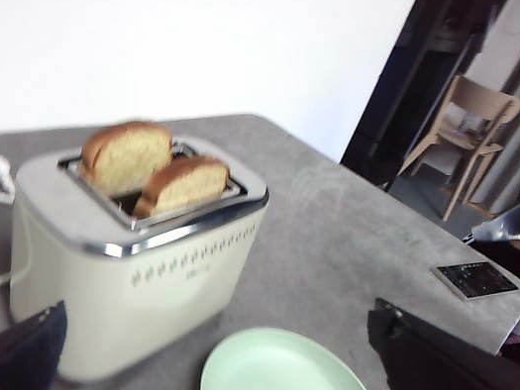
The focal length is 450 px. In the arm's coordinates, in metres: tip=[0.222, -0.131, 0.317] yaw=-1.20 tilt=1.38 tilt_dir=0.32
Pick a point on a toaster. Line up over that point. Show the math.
Toaster: at (135, 273)
Where the gripper would land: below the image
Offset right in the image ≈ -0.034 m
Offset up in the image ≈ 0.199 m
Image right, in the arm's axes = (cos(yaw), sin(yaw)) = (cos(-1.20), sin(-1.20)) = (0.362, -0.932)
Image up, in the arm's axes = (-sin(yaw), cos(yaw)) = (0.932, 0.362)
Move = offset right × image right + offset up × image up = -0.034 × (0.362, -0.932) + 0.199 × (0.932, 0.362) = (0.173, 0.104) m
Target = tip + move = (0.222, -0.131) + (0.173, 0.104) = (0.395, -0.027) m
Length of the move = √(0.173² + 0.104²) = 0.202 m
Lined up already (within 0.02 m)? 0.202 ≥ 0.02, so no
